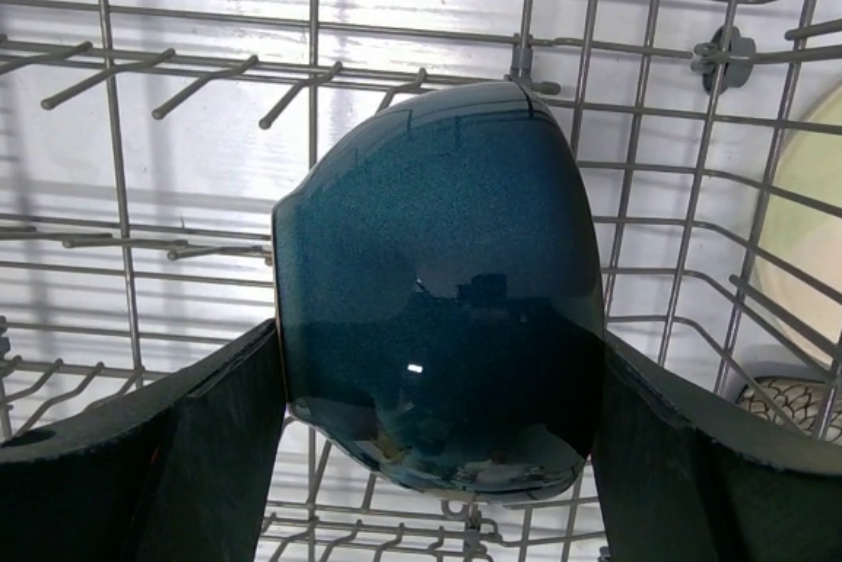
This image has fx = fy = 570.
Before I pick it up, is the glossy dark blue bowl located at x=438, y=260 wider than 30 millimeters?
Yep
